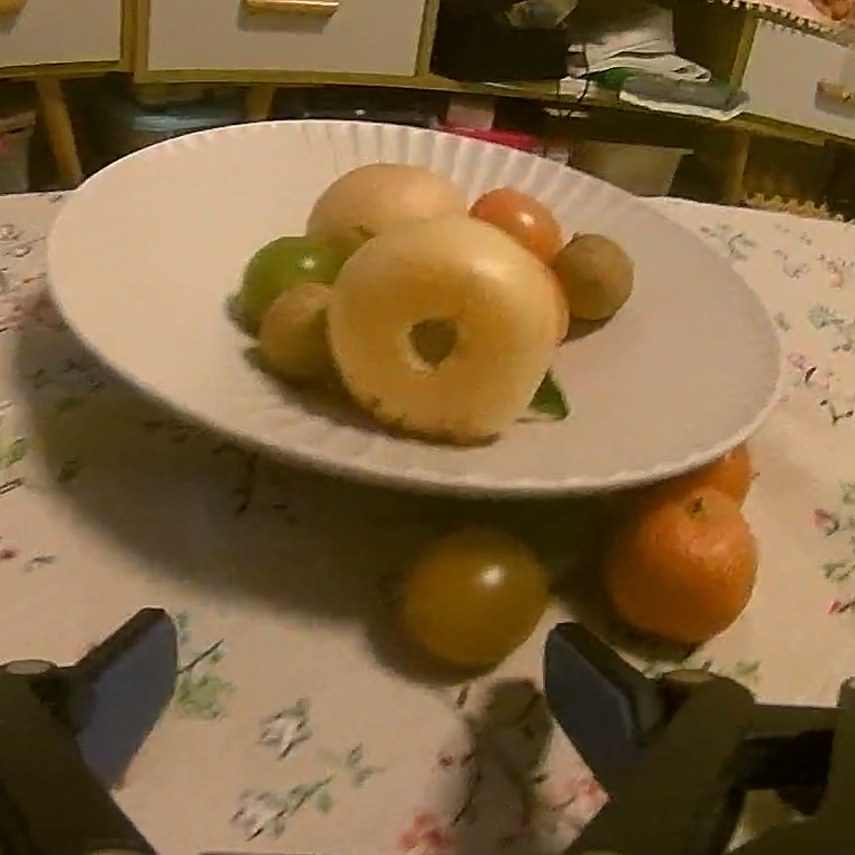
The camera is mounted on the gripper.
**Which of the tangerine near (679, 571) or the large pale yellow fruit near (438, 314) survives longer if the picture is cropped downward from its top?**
the tangerine

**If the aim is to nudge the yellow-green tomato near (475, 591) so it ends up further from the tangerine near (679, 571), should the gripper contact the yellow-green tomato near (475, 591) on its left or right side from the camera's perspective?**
right

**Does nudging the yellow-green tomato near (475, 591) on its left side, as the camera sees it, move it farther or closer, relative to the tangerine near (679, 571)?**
closer

